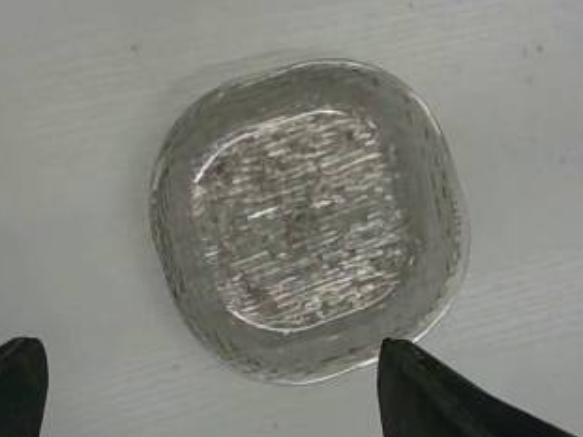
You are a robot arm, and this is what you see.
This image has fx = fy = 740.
**I'm curious how wide the clearer plate at x=310, y=216 is.**
6.1 inches

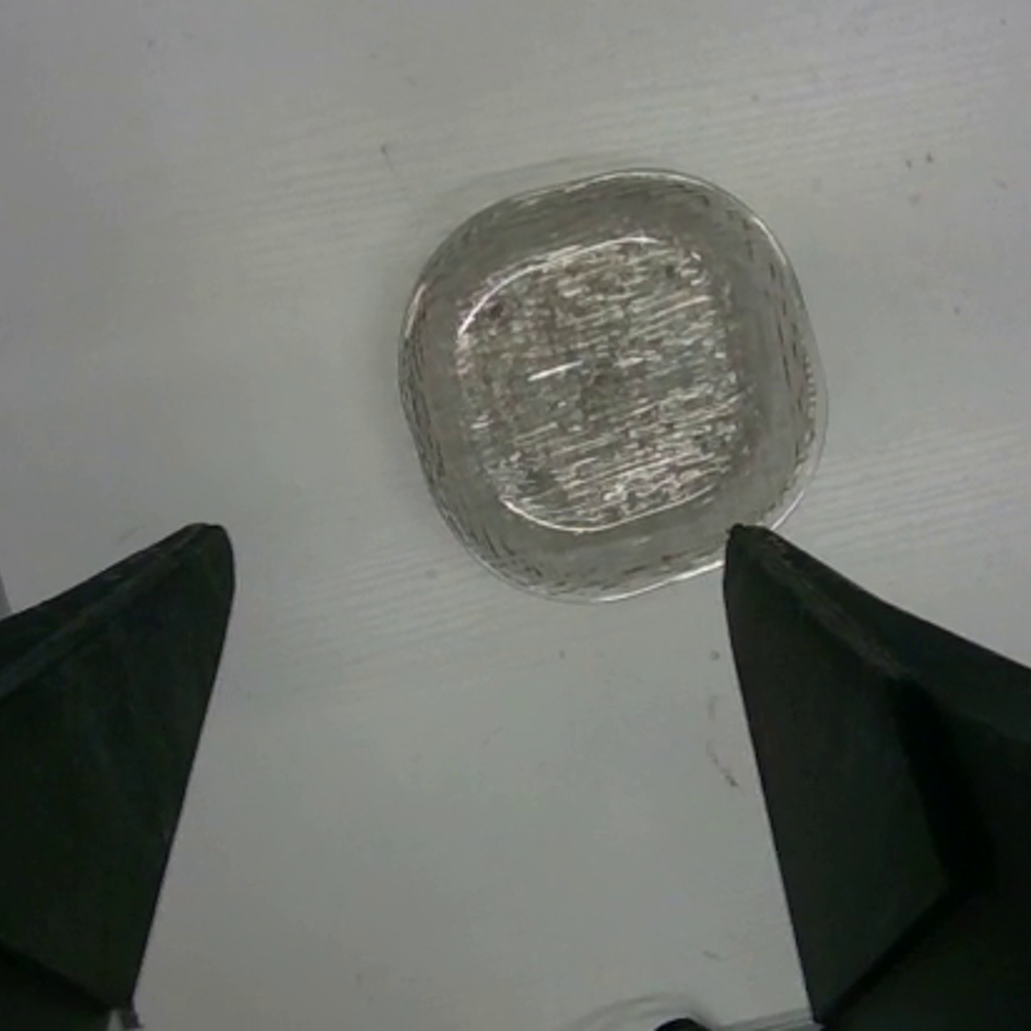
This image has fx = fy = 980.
**I'm curious how wide the smoky translucent rounded-square plate is.**
6.0 inches

